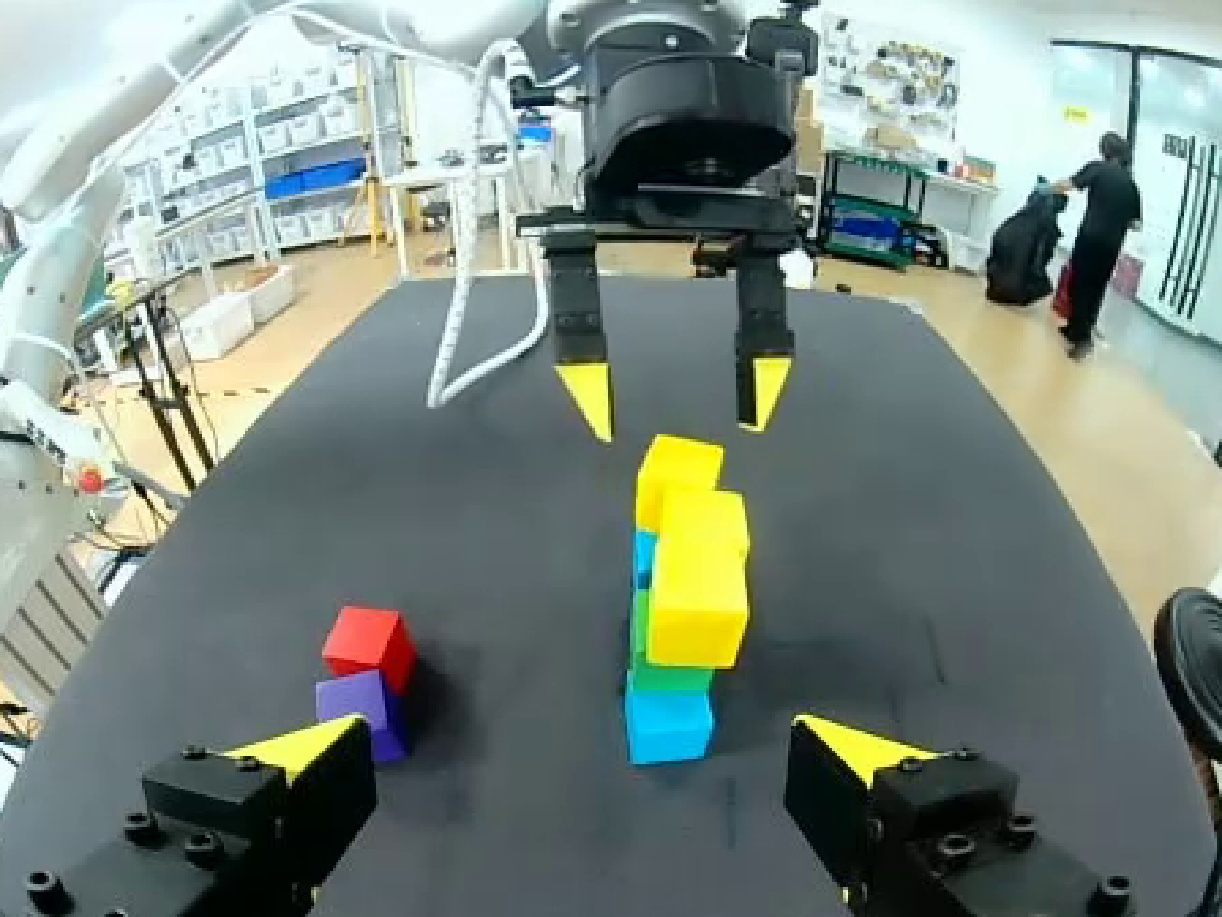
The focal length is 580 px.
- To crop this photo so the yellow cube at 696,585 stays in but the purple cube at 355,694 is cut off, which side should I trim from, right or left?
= left
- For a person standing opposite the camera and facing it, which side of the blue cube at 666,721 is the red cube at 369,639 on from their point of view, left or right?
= right
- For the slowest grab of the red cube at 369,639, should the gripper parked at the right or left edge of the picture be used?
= right
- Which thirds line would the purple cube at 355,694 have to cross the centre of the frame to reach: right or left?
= right
